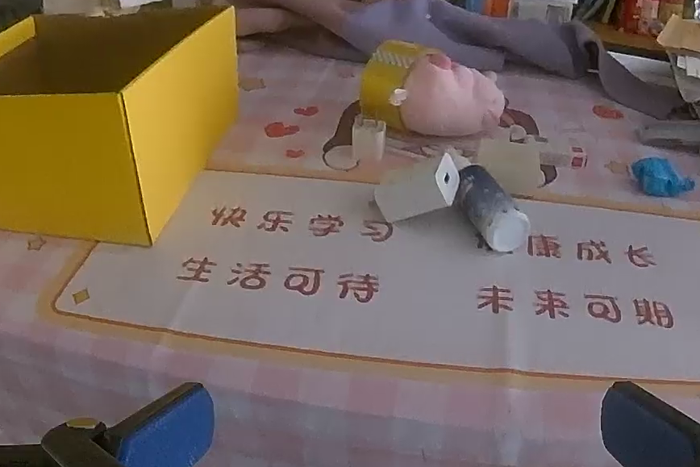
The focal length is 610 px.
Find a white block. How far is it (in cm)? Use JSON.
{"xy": [418, 192], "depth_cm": 42.3}
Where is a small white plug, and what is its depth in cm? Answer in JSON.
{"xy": [369, 135], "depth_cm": 50.8}
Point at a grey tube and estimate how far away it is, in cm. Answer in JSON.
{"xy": [490, 212], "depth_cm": 41.6}
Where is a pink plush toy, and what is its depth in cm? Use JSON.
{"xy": [454, 103], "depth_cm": 51.8}
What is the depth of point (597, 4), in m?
0.79
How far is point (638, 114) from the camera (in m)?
0.65
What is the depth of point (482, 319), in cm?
37.0
